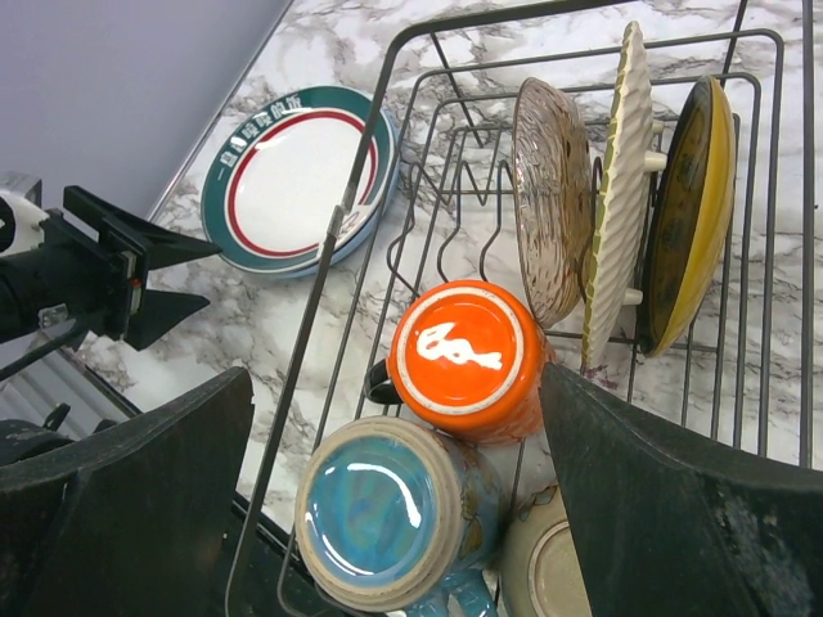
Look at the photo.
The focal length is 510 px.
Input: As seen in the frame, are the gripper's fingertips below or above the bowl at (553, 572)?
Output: Above
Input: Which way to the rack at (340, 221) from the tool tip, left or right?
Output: Left
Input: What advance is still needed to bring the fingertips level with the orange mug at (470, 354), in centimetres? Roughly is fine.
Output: ~7 centimetres
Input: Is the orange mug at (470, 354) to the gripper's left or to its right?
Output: Right
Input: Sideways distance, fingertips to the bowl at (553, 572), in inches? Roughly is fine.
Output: 3 inches right
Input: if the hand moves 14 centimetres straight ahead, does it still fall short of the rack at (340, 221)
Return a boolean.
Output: True
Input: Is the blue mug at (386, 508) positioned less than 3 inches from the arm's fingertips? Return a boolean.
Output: False
